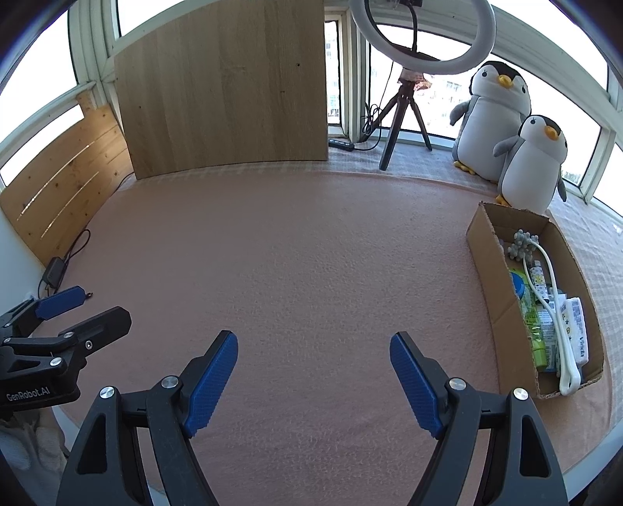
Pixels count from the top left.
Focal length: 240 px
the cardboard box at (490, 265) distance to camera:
233 mm
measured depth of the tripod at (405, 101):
356 mm
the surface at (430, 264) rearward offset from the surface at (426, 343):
60 mm
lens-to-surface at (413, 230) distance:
320 mm
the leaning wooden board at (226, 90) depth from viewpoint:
366 mm
